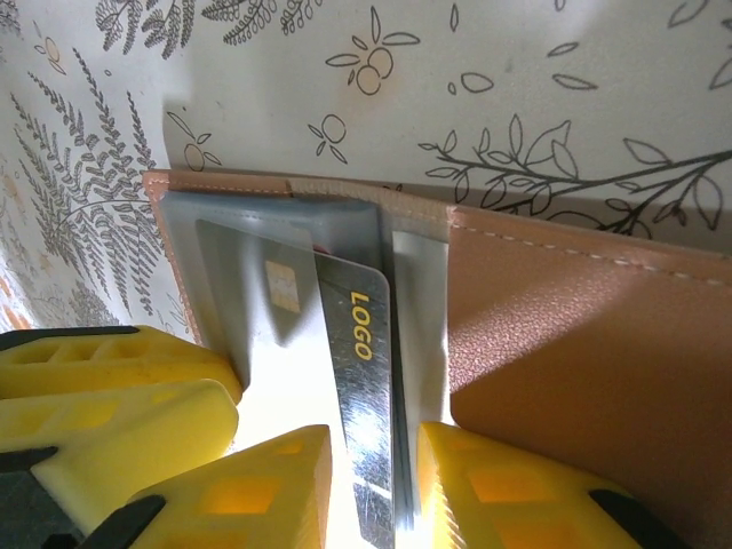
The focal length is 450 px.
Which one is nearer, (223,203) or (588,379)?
(588,379)

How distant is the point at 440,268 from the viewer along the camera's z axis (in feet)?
0.26

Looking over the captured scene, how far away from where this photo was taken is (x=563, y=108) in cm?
6.2

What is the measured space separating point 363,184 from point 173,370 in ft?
0.25

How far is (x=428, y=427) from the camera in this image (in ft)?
0.28

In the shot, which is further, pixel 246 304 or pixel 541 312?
pixel 246 304

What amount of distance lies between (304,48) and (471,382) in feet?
0.23

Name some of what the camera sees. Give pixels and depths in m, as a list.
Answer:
- card [360, 378]: 0.094 m

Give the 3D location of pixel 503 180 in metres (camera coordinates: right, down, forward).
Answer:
(0.022, -0.015, 0.072)

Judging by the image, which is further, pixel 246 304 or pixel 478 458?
pixel 246 304

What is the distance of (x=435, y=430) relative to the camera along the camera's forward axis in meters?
0.08

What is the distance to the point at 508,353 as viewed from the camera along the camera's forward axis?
7.3cm

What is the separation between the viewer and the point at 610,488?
0.07 m

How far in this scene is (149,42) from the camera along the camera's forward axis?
0.11m

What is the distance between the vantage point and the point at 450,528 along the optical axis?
62 millimetres

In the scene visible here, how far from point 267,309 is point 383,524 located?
0.207 ft

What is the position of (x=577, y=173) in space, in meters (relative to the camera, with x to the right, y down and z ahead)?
(0.030, -0.015, 0.064)

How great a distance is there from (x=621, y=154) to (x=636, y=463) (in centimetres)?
4.5
